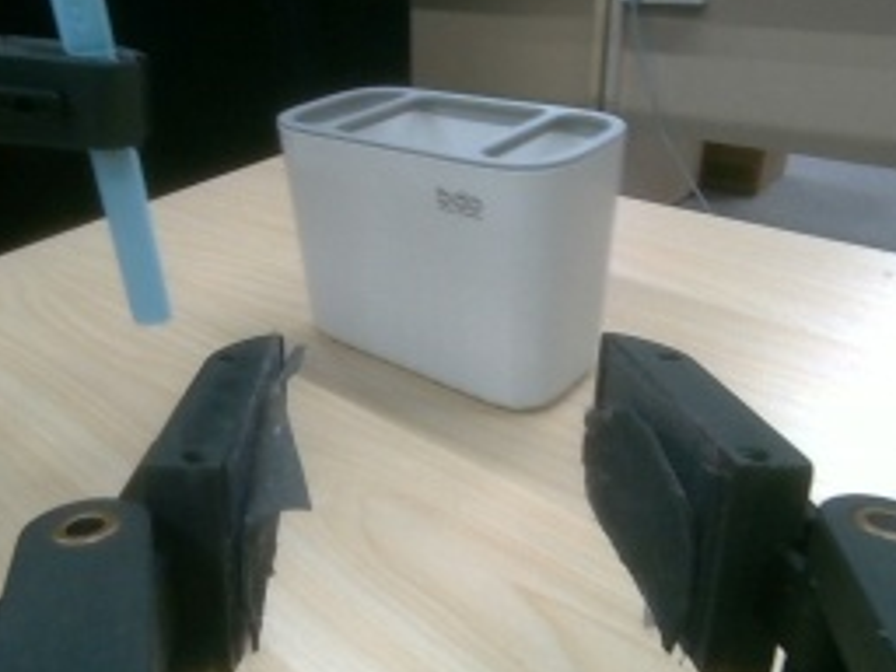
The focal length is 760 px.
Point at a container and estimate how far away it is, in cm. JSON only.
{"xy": [453, 187], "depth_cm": 28.6}
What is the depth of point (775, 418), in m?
0.312
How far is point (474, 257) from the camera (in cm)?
29.6
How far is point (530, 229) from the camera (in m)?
0.278
